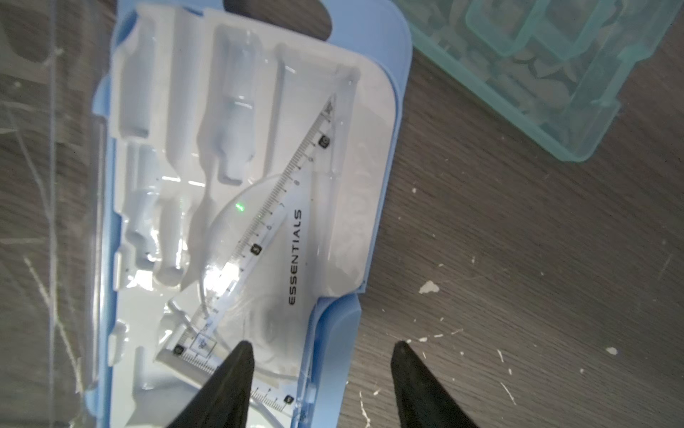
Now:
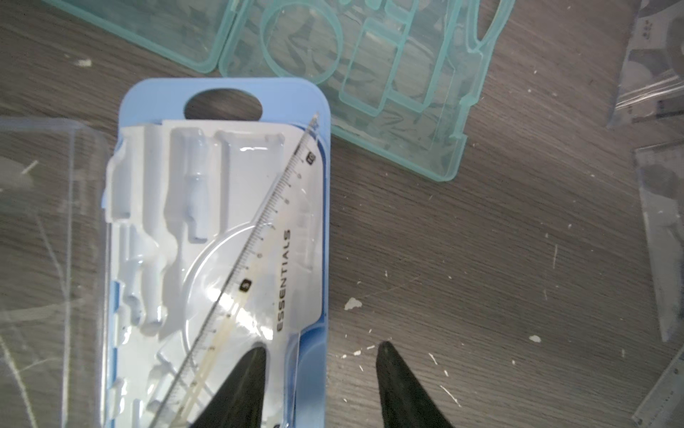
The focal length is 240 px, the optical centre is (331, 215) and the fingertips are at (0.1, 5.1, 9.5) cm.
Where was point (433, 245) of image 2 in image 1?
[534, 235]
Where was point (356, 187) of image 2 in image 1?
[462, 149]
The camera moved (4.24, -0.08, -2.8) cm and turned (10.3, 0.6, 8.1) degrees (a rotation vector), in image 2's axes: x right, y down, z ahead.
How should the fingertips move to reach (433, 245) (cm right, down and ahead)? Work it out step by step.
Same point in image 1: (534, 235)
Lens distortion: small
Corrected for the turn = (534, 235) rotated by (-10.3, -0.6, -8.1) degrees = (538, 250)
Disparity in x = 538 - 433 = 105 px
Pixels from centre = 538 - 331 = 207 px
Depth = (focal length × move right - pixels from centre × move ahead) / disparity = (240 × 4.24 - 207 × (-2.8)) / 105 = (1017.6 - (-579.6)) / 105 = 1597.2 / 105 = 15.2 cm
Right of the camera = (x - centre x) × depth / focal length = (433 - 331) × 15.2 / 240 = 6.5 cm
Down from the camera = (y - centre y) × depth / focal length = (245 - 215) × 15.2 / 240 = 1.9 cm
Offset = (right, down, depth) - fingertips = (6.5, 1.9, 15.2) - (0.1, 5.1, 9.5) = (6.4, -3.2, 5.7) cm
Between the fingers? no
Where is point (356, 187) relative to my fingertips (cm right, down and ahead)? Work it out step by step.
Same point in image 1: (462, 149)
Lens distortion: small
Corrected for the turn = (462, 149) rotated by (-10.3, -0.6, -8.1) degrees = (447, 177)
Disparity in x = 447 - 356 = 91 px
Pixels from centre = 447 - 331 = 116 px
Depth = (focal length × move right - pixels from centre × move ahead) / disparity = (240 × 4.24 - 116 × (-2.8)) / 91 = (1017.6 - (-324.8)) / 91 = 1342.4 / 91 = 14.8 cm
Right of the camera = (x - centre x) × depth / focal length = (356 - 331) × 14.8 / 240 = 1.5 cm
Down from the camera = (y - centre y) × depth / focal length = (187 - 215) × 14.8 / 240 = -1.7 cm
Offset = (right, down, depth) - fingertips = (1.5, -1.7, 14.8) - (0.1, 5.1, 9.5) = (1.4, -6.8, 5.3) cm
Between the fingers? no
